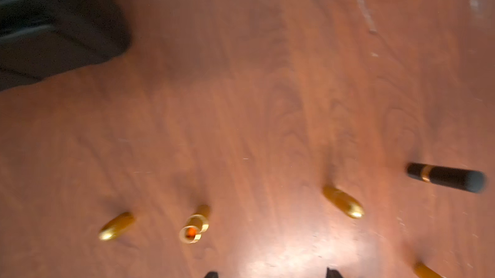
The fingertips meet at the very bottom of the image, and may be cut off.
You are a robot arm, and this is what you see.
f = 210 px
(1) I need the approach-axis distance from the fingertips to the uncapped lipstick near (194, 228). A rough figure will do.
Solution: The uncapped lipstick near (194, 228): 9 centimeters.
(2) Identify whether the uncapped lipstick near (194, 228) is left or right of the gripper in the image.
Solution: Pretty sure it's left.
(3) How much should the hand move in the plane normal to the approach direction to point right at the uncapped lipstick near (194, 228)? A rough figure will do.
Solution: Go 8 centimeters to the left and 6 centimeters down.
